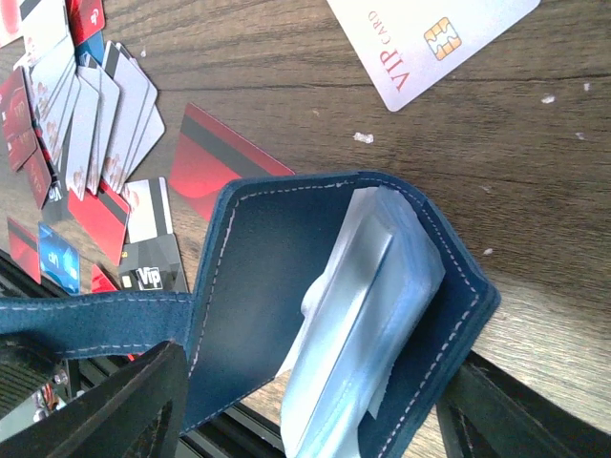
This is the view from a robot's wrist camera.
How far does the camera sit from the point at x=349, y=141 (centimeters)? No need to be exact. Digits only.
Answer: 15
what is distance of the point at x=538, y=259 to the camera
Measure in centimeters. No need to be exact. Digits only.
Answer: 12
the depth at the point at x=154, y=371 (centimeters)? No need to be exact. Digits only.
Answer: 8
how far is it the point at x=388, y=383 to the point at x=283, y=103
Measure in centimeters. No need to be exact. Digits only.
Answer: 13
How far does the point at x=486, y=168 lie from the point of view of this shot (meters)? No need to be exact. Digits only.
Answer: 0.12
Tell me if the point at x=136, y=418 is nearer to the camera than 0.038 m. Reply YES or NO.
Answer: NO
